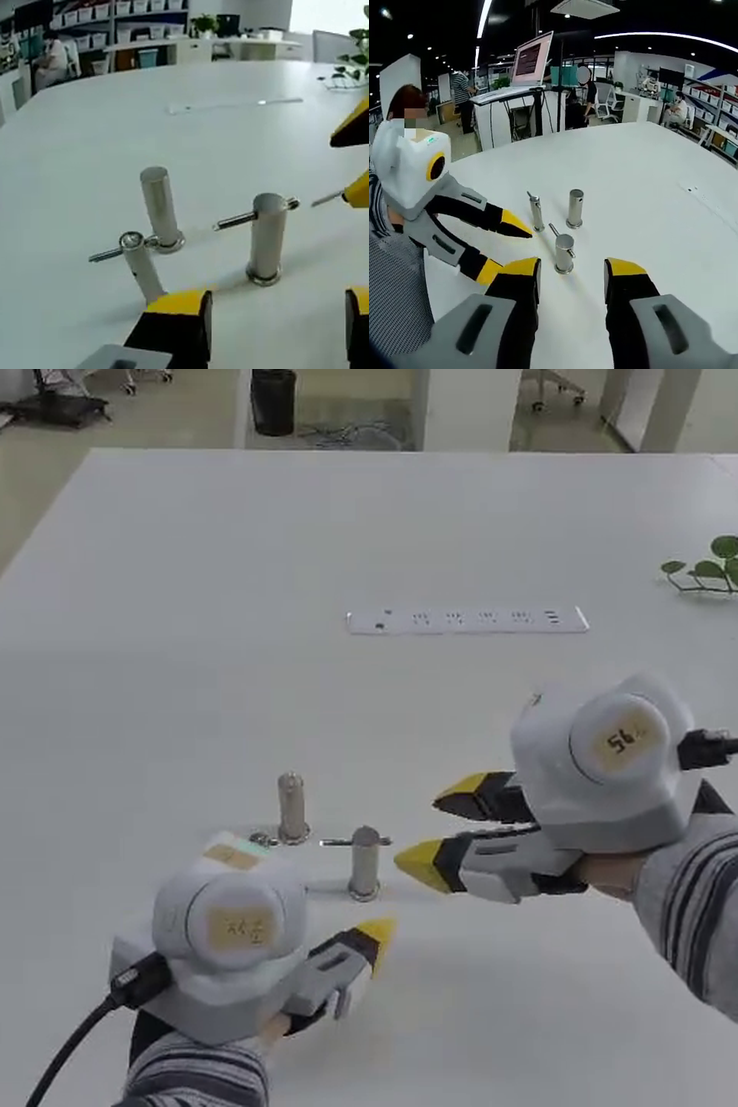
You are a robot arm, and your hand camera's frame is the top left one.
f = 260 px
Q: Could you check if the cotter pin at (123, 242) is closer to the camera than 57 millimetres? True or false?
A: False
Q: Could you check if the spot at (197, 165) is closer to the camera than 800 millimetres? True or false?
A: True
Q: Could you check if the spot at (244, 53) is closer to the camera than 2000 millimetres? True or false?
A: False
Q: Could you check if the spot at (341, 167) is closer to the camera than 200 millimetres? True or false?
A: False
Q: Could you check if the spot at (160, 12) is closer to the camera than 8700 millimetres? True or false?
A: True
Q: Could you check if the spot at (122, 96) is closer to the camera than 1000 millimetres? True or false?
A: True
